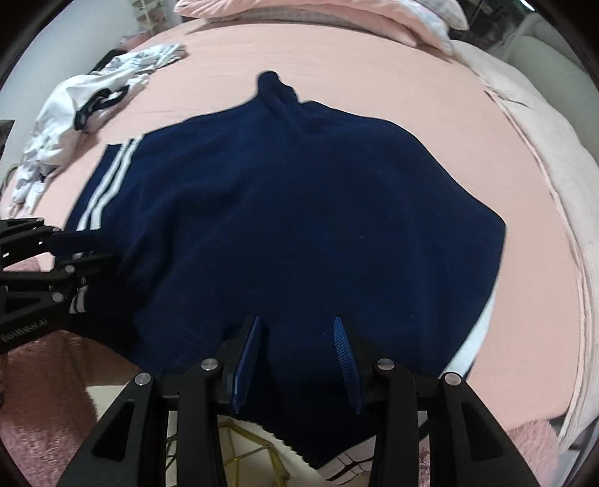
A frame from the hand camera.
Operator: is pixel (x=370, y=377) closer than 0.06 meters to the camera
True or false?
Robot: False
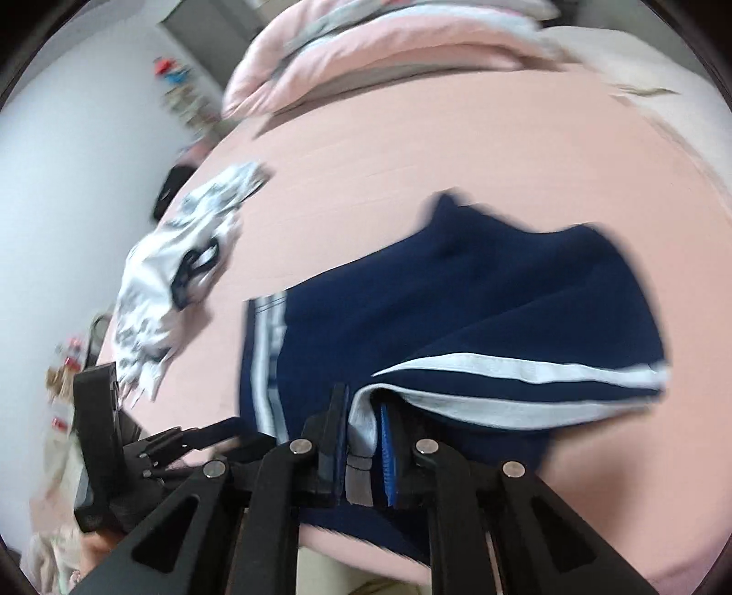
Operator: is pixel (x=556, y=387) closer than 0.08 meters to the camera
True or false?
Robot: False
